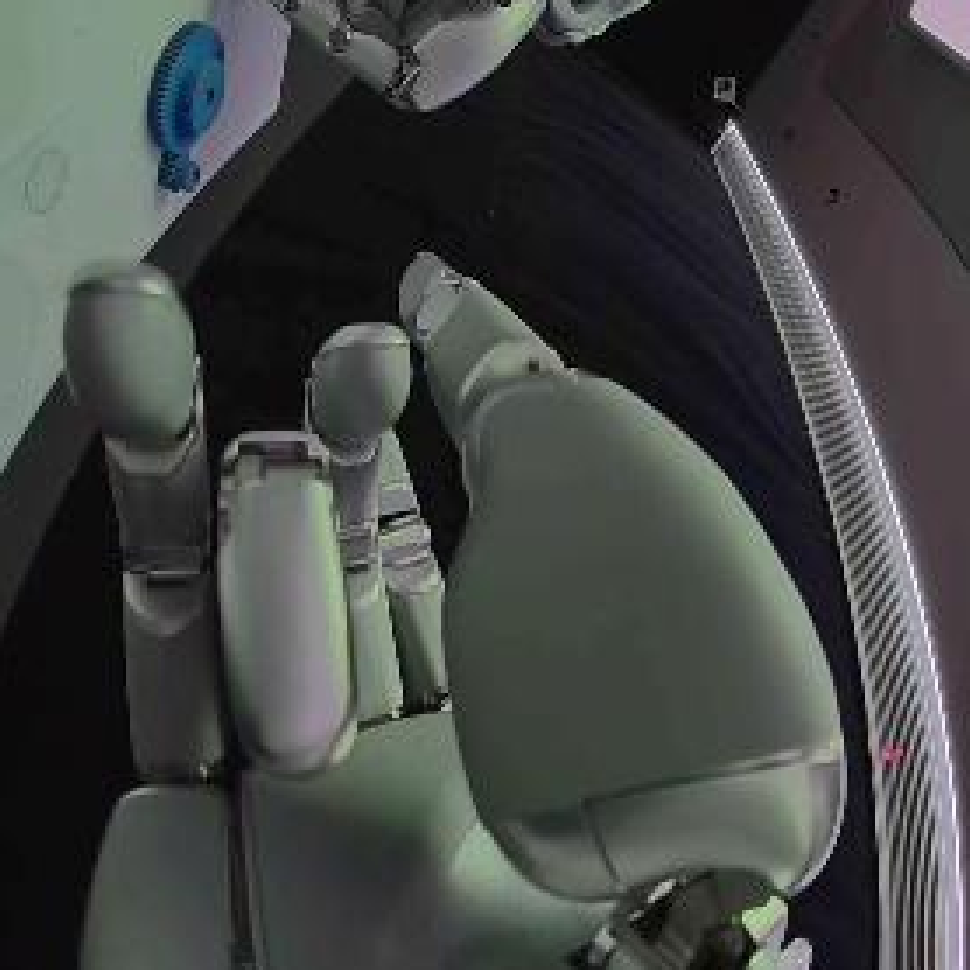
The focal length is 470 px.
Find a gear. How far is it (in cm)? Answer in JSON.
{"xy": [183, 85], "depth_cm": 19.7}
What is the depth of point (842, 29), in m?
1.81
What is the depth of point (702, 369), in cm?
147.7
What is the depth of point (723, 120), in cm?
272.5
